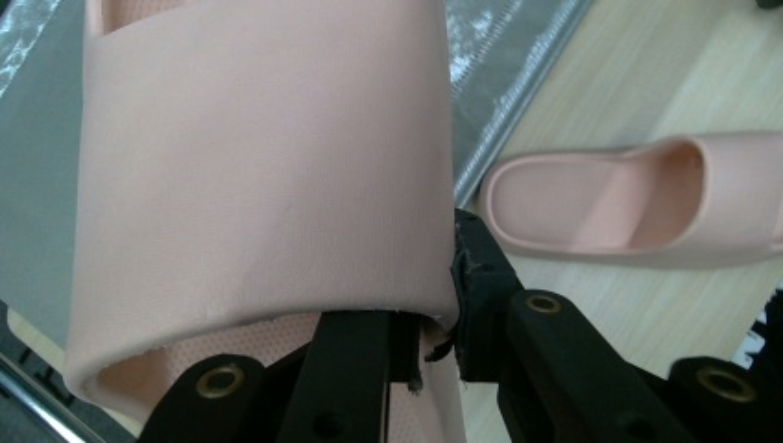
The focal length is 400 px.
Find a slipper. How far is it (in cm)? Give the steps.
Pixel: (669, 203)
Edges: (631, 150), (631, 264)
Apparent span = 264 - 150 = 114 px
Real span ~ 9.3 cm
Distance = focal length * real span / apparent span = 400 * 9.3 / 114 = 32.6 cm
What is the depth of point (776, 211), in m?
0.28
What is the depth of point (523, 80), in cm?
35.7
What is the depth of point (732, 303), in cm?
32.9
